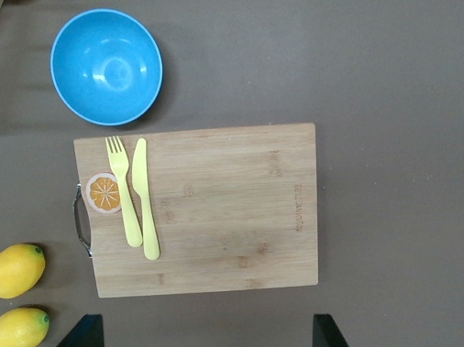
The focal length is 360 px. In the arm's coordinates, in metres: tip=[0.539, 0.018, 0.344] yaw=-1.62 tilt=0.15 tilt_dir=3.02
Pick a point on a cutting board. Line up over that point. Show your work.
Cutting board: at (233, 189)
Where the gripper would land: (226, 176)
Offset right in the image ≈ 0.009 m
Offset up in the image ≈ -0.019 m
Image right, in the arm's axes = (cos(yaw), sin(yaw)) = (cos(-1.62), sin(-1.62)) = (-0.049, -0.999)
Image up, in the arm's axes = (-sin(yaw), cos(yaw)) = (0.999, -0.049)
Move = offset right × image right + offset up × image up = 0.009 × (-0.049, -0.999) + (-0.019) × (0.999, -0.049) = (-0.019, -0.008) m
New position = tip + move = (0.539, 0.018) + (-0.019, -0.008) = (0.520, 0.010) m
Distance to move = √((-0.019)² + (-0.008)²) = 0.021 m
Lined up to begin with (within 0.02 m)? 0.021 ≥ 0.02, so no
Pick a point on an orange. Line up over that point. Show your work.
Orange: at (103, 193)
Where the gripper would land: (226, 176)
Offset right in the image ≈ -0.170 m
Offset up in the image ≈ -0.019 m
Image right, in the arm's axes = (cos(yaw), sin(yaw)) = (cos(-1.62), sin(-1.62)) = (-0.049, -0.999)
Image up, in the arm's axes = (-sin(yaw), cos(yaw)) = (0.999, -0.049)
Move = offset right × image right + offset up × image up = -0.170 × (-0.049, -0.999) + (-0.019) × (0.999, -0.049) = (-0.011, 0.171) m
New position = tip + move = (0.539, 0.018) + (-0.011, 0.171) = (0.528, 0.189) m
Distance to move = √((-0.011)² + 0.171²) = 0.171 m
Lined up to begin with (within 0.02 m)? 0.171 ≥ 0.02, so no
